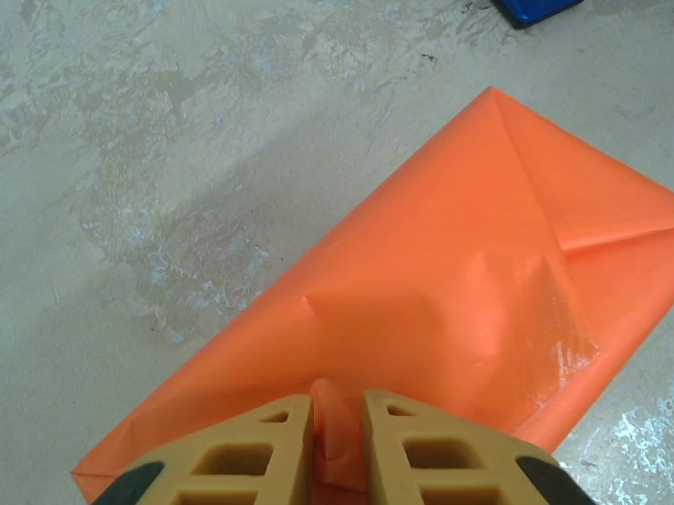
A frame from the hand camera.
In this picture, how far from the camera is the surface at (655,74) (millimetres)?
300 mm
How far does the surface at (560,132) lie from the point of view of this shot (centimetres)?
11.3 cm
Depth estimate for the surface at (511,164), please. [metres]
0.105 m
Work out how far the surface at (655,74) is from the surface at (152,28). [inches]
14.3 in
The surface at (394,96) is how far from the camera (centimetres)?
29.5 cm
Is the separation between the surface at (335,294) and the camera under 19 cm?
yes
